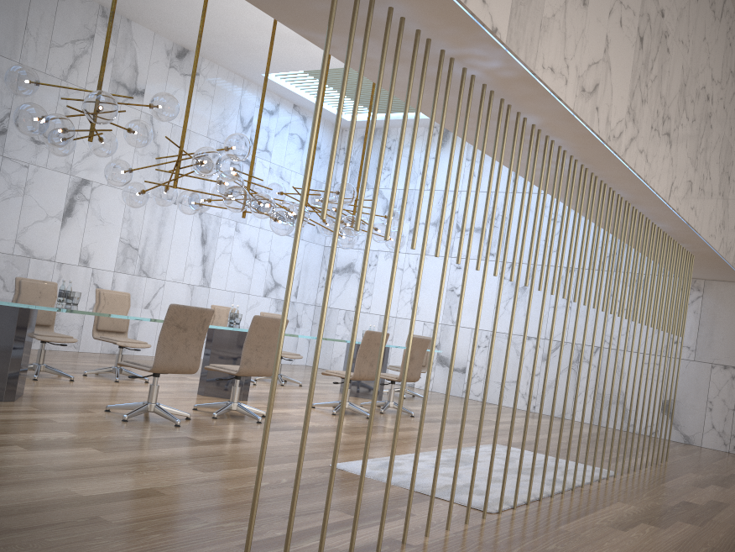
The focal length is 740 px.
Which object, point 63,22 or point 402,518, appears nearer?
point 402,518

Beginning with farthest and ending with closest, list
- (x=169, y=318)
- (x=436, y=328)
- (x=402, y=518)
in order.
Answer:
(x=169, y=318) → (x=402, y=518) → (x=436, y=328)

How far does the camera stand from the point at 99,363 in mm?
9883

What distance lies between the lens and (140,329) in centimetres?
1183

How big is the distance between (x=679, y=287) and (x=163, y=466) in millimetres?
6133

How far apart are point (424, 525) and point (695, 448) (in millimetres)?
7991

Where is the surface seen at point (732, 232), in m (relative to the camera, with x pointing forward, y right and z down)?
(9.26, 4.54, -0.54)

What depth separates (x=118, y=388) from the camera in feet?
25.6

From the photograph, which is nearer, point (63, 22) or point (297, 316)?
point (63, 22)

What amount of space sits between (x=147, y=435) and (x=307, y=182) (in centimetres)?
339

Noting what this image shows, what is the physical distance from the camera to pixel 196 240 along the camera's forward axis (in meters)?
12.6

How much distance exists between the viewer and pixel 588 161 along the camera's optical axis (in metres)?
5.50

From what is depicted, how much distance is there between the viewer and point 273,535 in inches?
141

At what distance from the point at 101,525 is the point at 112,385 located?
4.87 m

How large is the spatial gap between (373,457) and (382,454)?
194mm

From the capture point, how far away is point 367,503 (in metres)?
4.49

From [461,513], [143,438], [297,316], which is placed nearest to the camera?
[461,513]

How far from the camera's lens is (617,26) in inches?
193

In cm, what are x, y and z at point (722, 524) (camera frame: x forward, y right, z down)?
(551, 264, 185)

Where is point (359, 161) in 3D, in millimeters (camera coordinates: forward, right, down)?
(15305, -164, -2341)

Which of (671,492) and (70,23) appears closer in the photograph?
(671,492)

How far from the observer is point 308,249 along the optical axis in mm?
15091

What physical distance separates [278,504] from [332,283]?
36.6 ft
